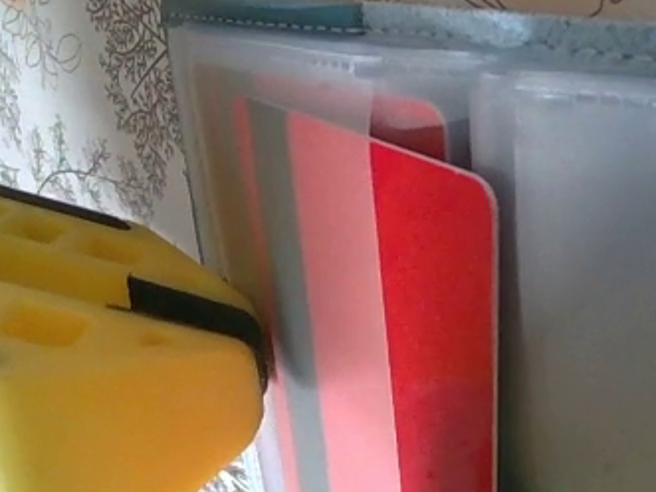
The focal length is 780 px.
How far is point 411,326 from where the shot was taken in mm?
90

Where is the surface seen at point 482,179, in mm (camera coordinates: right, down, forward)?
(15, -7, 76)

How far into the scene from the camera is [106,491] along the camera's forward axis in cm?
10.0

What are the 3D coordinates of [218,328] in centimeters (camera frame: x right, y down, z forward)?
(-1.7, 1.3, 12.5)

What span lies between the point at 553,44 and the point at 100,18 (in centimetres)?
12.6

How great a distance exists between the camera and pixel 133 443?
0.101 m

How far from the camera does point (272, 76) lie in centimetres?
10.5

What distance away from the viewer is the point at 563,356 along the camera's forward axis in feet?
0.246

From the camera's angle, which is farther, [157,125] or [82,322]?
[157,125]

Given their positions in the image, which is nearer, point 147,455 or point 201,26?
point 147,455

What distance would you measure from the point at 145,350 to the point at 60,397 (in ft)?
0.041

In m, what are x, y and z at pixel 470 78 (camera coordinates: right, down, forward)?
(0.014, -0.017, 0.076)

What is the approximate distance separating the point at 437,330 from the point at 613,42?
36mm

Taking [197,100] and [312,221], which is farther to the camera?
[197,100]

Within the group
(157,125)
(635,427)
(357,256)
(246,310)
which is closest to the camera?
(635,427)

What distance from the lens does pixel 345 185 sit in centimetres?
9.5

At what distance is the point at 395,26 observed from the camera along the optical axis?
0.093 metres

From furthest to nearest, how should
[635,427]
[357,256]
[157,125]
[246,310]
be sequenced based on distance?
[157,125] > [246,310] > [357,256] > [635,427]

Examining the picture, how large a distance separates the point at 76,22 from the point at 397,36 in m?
0.119

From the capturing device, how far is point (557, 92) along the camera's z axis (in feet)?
0.223

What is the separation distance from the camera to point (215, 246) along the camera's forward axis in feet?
0.455

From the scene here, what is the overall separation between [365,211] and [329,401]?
0.033 metres

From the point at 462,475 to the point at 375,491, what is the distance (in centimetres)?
2.2
